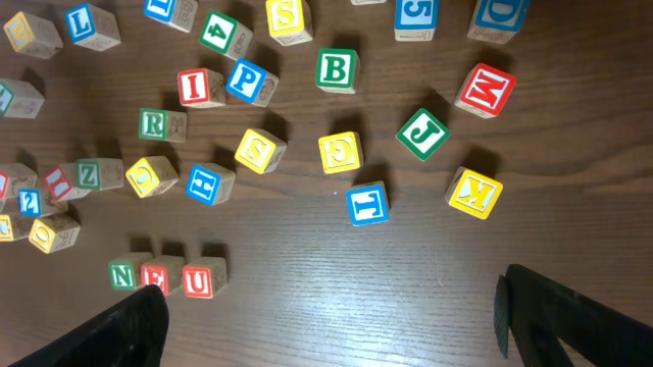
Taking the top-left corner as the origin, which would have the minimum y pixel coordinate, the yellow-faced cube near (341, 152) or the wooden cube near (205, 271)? the yellow-faced cube
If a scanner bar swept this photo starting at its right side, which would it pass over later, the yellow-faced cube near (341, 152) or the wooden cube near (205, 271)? the wooden cube
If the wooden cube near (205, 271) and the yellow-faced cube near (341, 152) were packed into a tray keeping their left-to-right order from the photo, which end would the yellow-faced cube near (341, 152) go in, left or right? right
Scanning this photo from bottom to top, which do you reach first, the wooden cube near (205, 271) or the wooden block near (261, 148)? the wooden cube
